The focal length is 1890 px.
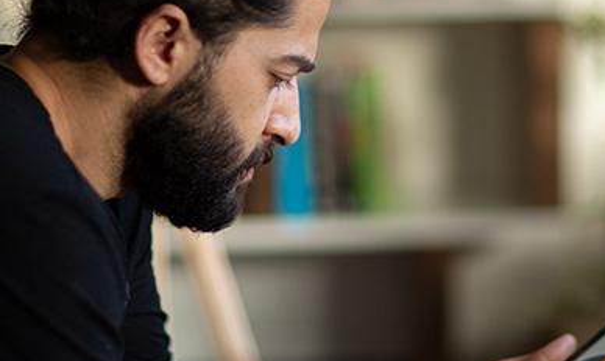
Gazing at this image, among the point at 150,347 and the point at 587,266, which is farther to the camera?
the point at 587,266

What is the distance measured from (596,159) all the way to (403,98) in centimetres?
33

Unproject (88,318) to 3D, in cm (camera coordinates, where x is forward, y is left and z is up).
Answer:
(125, 14, -9)

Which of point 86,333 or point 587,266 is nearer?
point 86,333

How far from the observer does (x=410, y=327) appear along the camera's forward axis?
3.18 m

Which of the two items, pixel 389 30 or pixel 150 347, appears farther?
pixel 389 30

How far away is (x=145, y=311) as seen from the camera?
1.62 m

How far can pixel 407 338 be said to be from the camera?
318 cm

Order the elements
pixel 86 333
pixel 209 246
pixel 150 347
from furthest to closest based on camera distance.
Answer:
pixel 209 246
pixel 150 347
pixel 86 333

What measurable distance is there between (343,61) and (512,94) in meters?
0.28

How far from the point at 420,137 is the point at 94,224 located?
187 cm

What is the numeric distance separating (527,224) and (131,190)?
1641 mm

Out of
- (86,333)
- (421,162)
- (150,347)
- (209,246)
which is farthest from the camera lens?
(421,162)

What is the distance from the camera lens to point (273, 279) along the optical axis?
3.19 metres

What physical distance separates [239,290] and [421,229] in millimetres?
407

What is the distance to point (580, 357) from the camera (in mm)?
1544

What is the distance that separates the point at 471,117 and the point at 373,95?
22 cm

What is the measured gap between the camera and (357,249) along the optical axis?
3.15m

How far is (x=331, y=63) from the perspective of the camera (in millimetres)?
3049

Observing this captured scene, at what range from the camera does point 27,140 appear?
1260 mm

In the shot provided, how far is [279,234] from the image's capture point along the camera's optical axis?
291 cm

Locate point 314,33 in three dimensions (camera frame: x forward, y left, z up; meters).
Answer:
(1.38, -0.01, 0.11)

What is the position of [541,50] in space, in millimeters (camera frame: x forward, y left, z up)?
(2924, -373, 203)
